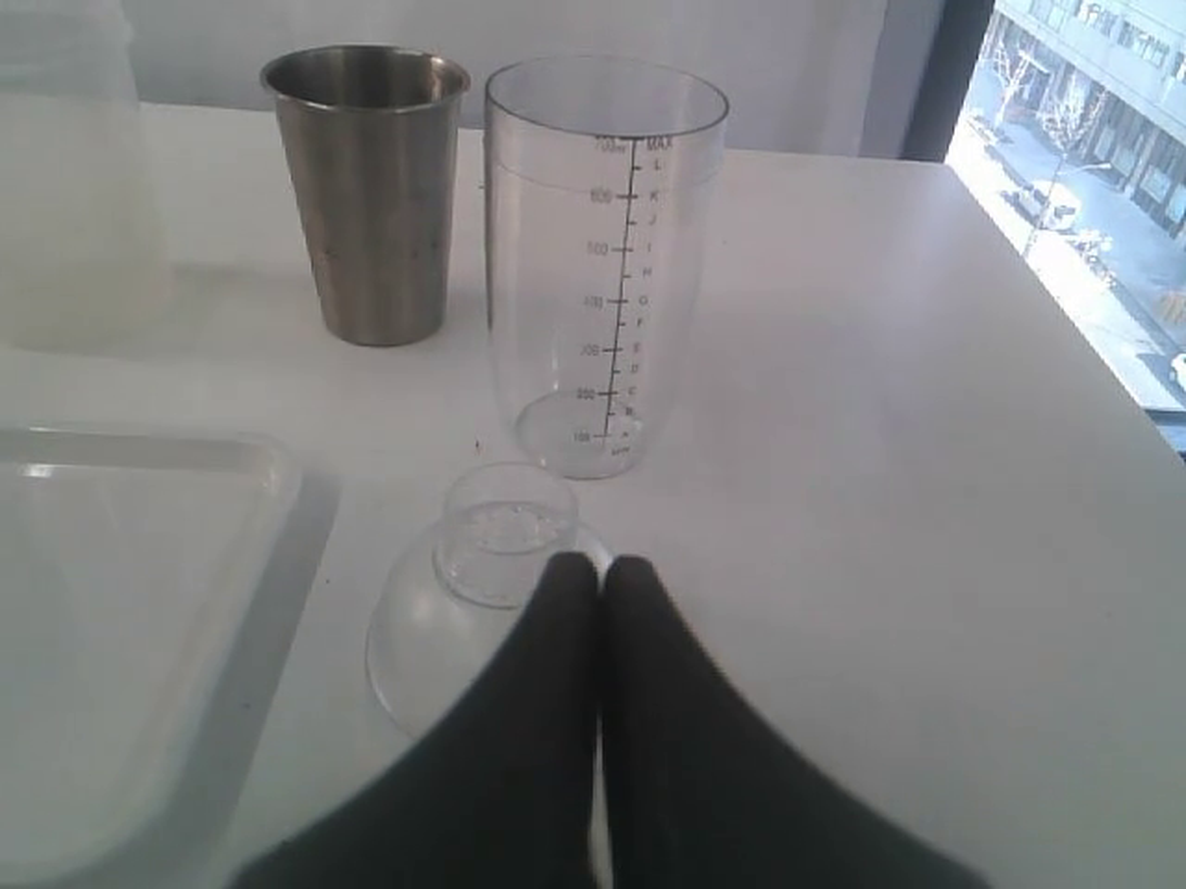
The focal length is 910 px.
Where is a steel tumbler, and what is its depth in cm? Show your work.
Location: (367, 195)
Opposite edges: (337, 335), (369, 44)
Size in pixels = sqrt((369 - 337)**2 + (335 - 44)**2) = 293 px
Physical size ~ 14.0 cm
Distance from the camera = focal length * physical size / size in pixels = 910 * 14.0 / 293 = 43.5 cm
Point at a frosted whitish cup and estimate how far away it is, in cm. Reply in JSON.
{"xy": [65, 186], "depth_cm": 41.3}
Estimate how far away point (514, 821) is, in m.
0.069
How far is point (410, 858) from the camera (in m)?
0.063
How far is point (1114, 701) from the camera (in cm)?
31.4
